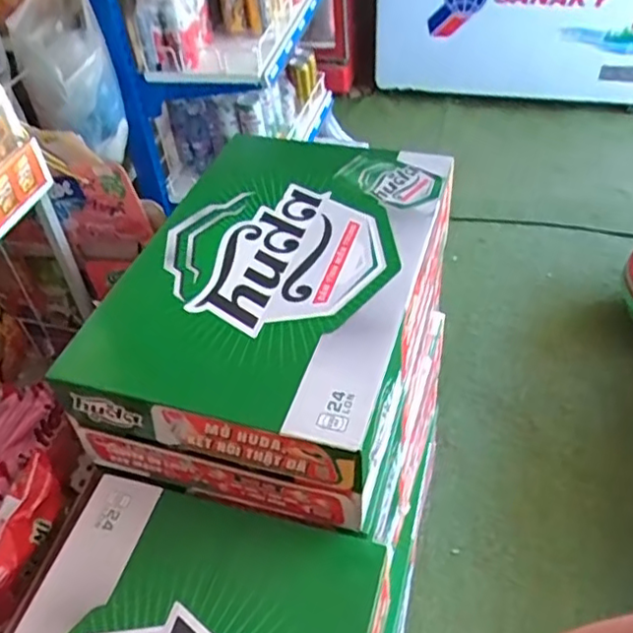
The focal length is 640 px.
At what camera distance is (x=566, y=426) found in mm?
1689

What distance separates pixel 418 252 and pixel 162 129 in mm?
1079

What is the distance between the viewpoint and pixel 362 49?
2490mm

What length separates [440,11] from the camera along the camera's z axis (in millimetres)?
1986

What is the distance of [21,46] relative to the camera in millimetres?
1158

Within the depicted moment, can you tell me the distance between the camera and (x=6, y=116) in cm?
58.2

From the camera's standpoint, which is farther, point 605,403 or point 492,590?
point 605,403

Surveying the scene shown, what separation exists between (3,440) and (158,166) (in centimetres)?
90.9

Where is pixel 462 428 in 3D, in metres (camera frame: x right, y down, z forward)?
(0.381, 0.294, 1.686)

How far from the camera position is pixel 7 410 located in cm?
68.0

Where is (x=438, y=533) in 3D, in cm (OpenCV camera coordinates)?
(28.8, 51.1, 151.8)

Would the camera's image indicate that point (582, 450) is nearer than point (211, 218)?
No

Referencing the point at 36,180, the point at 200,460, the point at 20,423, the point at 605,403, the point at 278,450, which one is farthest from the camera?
the point at 605,403

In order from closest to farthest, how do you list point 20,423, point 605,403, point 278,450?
point 278,450
point 20,423
point 605,403

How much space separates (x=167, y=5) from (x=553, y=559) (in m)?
1.408

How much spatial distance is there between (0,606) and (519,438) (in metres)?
1.340

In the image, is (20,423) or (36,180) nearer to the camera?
(36,180)

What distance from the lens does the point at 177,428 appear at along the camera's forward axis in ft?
1.679

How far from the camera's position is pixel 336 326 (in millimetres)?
548

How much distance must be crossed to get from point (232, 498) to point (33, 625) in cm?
17.9

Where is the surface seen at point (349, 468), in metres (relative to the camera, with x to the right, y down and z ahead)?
(0.025, 0.111, 0.473)

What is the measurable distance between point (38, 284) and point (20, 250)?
0.179 feet

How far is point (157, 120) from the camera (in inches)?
58.09
